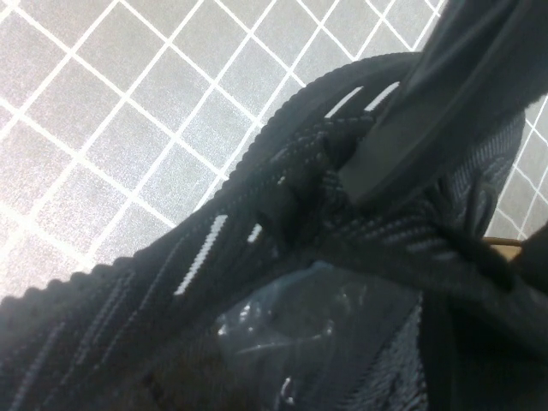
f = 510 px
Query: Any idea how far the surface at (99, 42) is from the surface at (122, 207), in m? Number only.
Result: 0.102
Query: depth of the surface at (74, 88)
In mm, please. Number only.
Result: 310
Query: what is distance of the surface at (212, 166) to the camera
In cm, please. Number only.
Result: 35.1
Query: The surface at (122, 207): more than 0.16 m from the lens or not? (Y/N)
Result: Y.
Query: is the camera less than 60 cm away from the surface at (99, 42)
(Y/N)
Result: Y.
